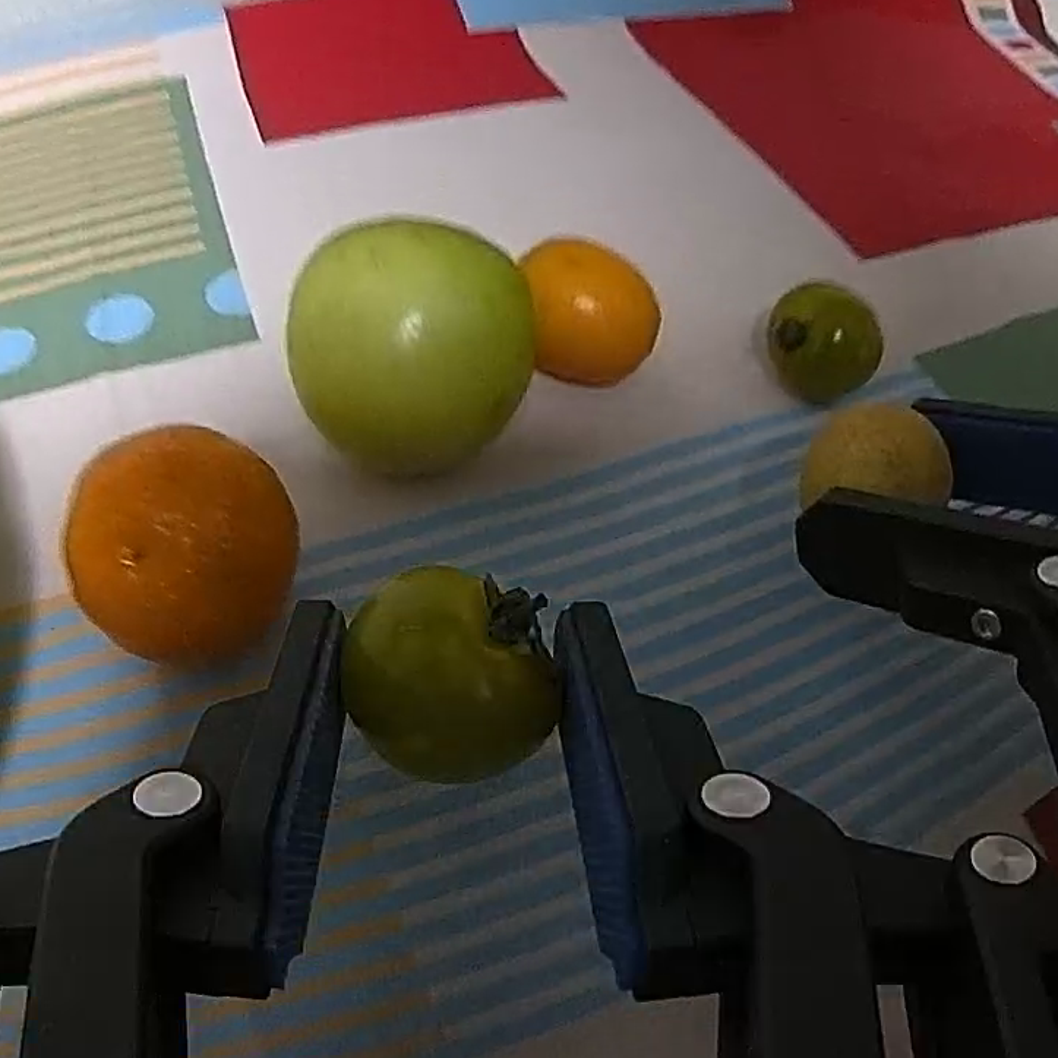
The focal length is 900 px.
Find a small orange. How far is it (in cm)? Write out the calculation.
Location: (588, 309)
Endpoints: (581, 237), (607, 387)
Apparent span = √((607 - 581)² + (387 - 237)²) = 152 px
Real span ≈ 3.4 cm
Depth = focal length · real span / apparent span = 900 · 3.4 / 152 = 20.1 cm
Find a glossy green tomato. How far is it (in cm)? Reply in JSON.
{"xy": [449, 694], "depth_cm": 10.5}
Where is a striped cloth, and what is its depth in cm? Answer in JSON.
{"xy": [827, 109], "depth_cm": 30.6}
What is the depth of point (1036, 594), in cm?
9.8
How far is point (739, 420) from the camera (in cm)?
20.2
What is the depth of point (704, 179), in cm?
27.1
